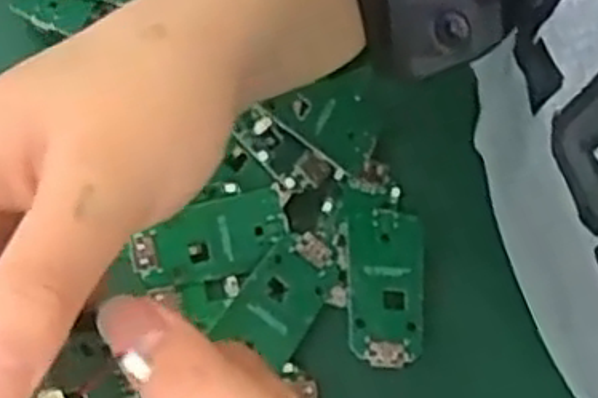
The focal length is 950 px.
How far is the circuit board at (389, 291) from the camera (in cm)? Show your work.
Opposite edges: (375, 198), (374, 368)
True span ≈ 6.9 cm
Span in pixels = √((375 − 374)² + (368 − 198)²) = 170 px
Distance = focal length × true span / span in pixels = 950 × 6.9 / 170 = 38.6 cm
